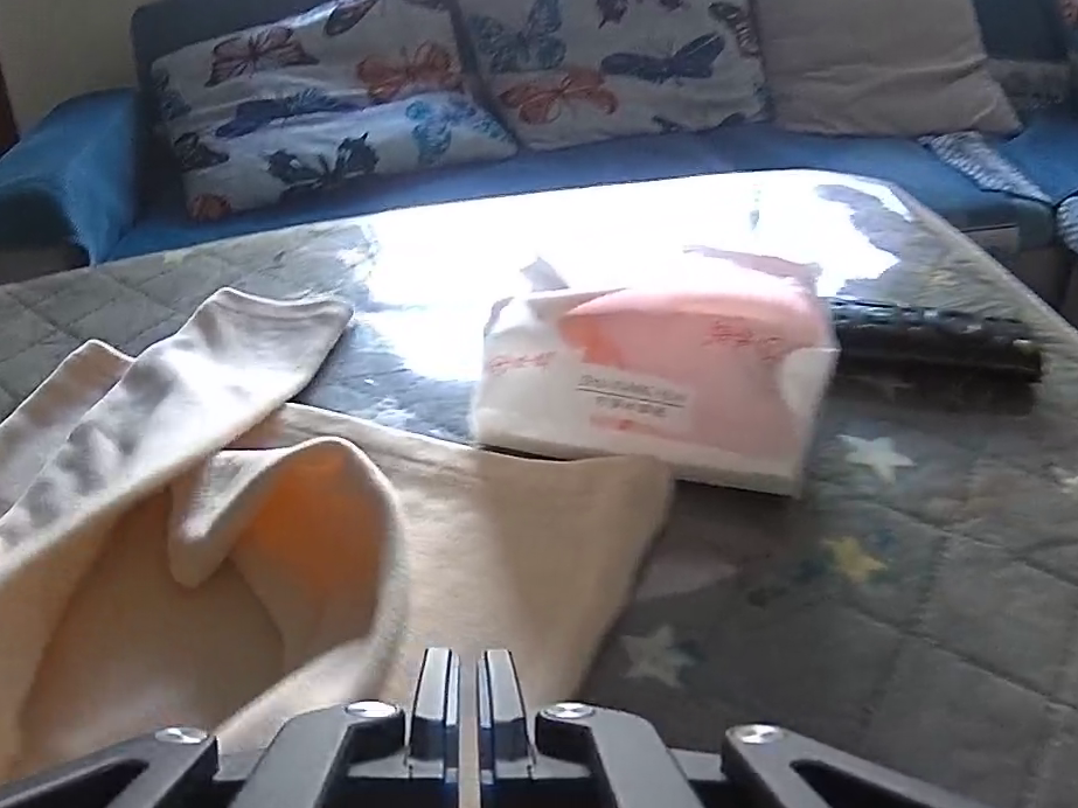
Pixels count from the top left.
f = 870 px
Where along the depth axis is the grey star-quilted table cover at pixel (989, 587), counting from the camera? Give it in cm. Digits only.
24.7
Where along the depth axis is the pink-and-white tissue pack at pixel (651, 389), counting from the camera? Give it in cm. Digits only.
28.9
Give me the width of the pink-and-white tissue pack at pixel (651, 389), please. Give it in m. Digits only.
0.070
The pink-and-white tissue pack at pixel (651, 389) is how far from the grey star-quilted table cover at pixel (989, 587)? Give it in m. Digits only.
0.136
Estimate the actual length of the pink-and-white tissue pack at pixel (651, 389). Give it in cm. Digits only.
11.8
